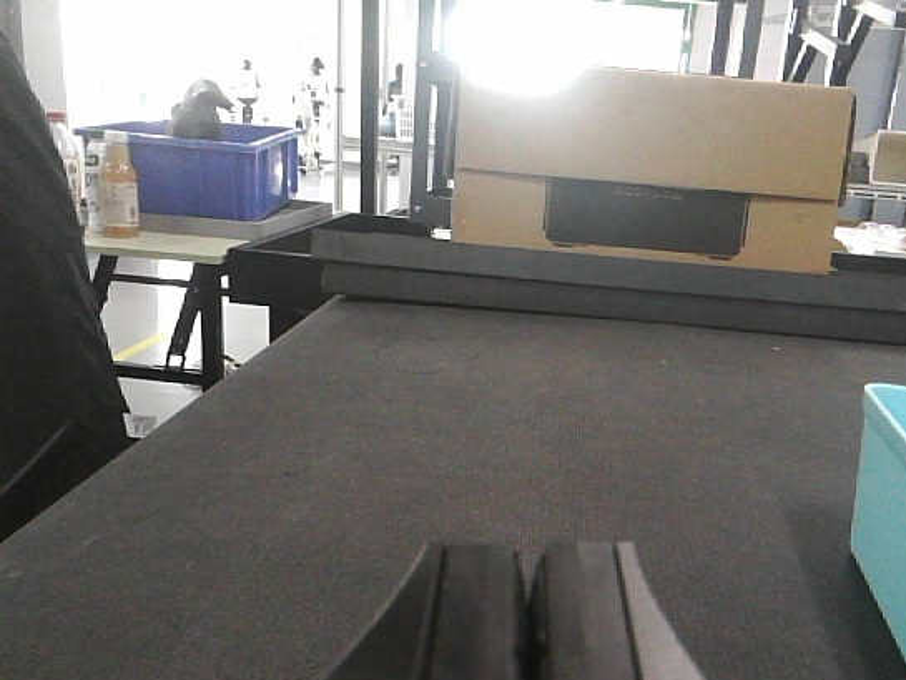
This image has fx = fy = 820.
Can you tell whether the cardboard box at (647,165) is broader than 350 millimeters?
No.
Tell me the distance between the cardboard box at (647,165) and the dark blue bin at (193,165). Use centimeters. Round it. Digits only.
116
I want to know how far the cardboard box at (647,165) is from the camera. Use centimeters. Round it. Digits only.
103
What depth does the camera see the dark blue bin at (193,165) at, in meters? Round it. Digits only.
1.79
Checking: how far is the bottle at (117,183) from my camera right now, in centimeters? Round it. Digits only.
166
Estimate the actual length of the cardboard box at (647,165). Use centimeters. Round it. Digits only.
48
